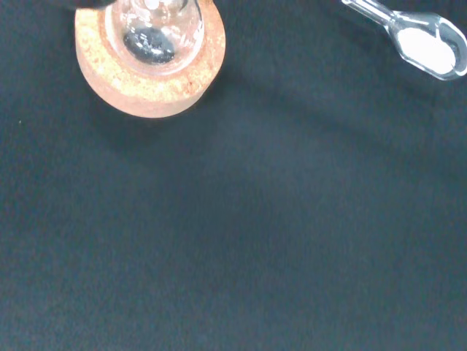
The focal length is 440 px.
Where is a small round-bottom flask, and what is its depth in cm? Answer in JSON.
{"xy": [149, 54], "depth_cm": 23.3}
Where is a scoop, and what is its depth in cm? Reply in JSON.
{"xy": [427, 40], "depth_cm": 32.5}
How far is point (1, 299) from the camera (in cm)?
21.9
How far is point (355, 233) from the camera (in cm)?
29.1
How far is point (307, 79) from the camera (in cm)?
29.8
